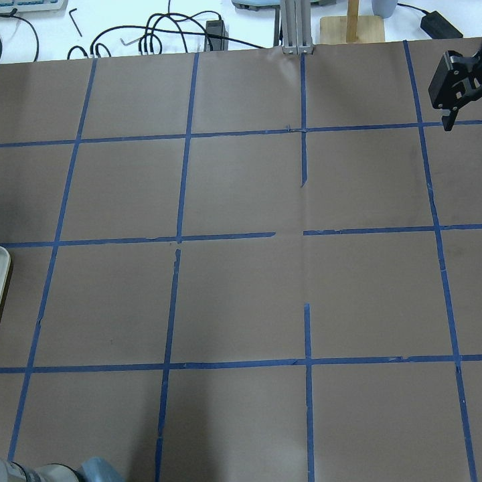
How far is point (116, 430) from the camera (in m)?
0.758
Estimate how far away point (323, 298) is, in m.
0.833
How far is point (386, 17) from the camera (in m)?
1.201
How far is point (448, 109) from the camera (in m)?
0.539
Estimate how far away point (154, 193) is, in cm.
94.3
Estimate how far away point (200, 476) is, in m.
0.722
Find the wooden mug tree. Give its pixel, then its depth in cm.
(351, 27), 114.4 cm
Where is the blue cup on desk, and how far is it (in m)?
(383, 9), 1.179 m
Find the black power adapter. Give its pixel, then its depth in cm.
(434, 24), 116.2 cm
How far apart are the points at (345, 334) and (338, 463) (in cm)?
20.1
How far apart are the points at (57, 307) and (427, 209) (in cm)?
71.1
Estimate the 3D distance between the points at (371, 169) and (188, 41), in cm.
62.1
